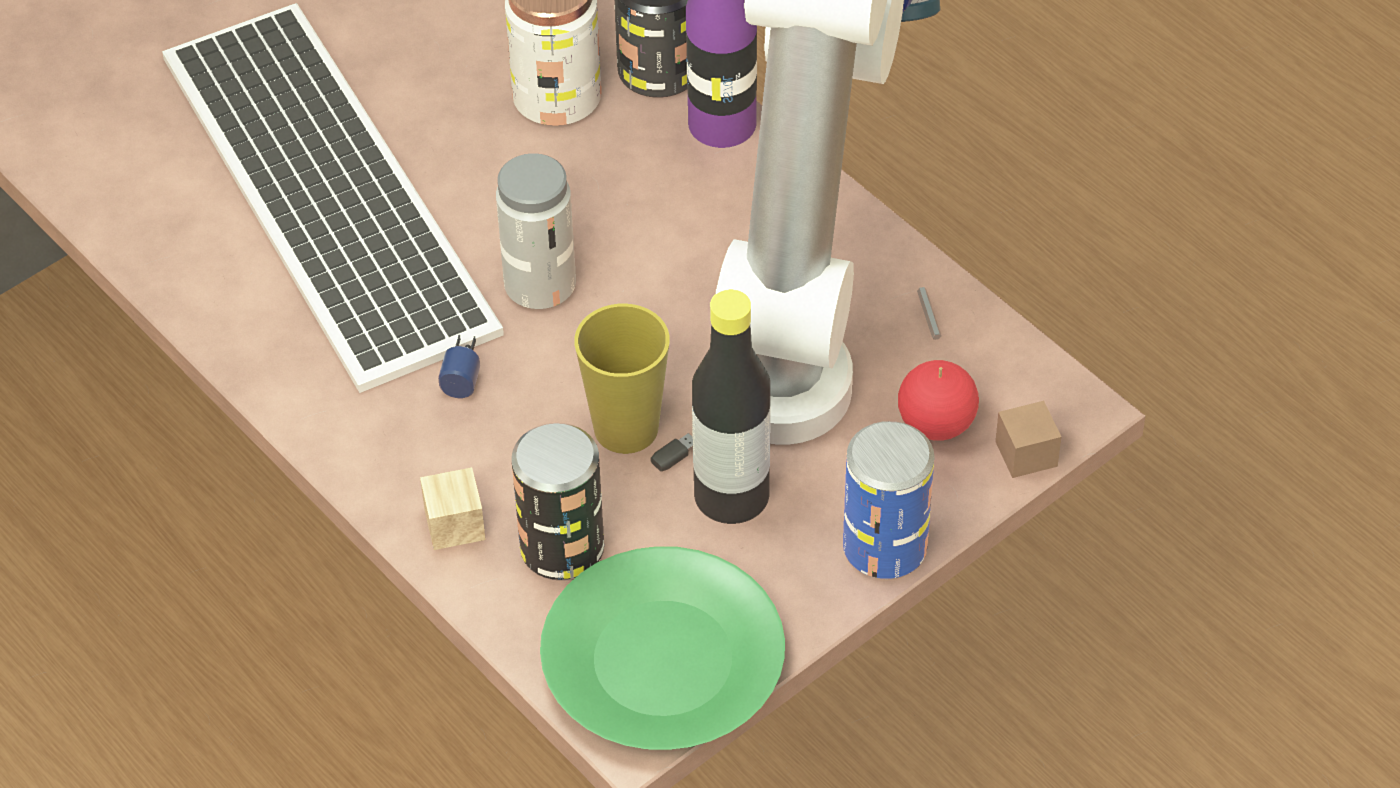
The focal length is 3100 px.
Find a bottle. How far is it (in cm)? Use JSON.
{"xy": [731, 417], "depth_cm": 233.4}
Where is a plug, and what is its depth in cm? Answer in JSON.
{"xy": [459, 370], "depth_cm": 249.5}
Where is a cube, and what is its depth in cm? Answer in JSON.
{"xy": [1028, 439], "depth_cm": 244.0}
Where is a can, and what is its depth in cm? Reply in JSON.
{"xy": [887, 499], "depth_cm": 231.9}
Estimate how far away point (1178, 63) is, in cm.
378.7
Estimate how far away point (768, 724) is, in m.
3.195
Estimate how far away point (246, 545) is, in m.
3.346
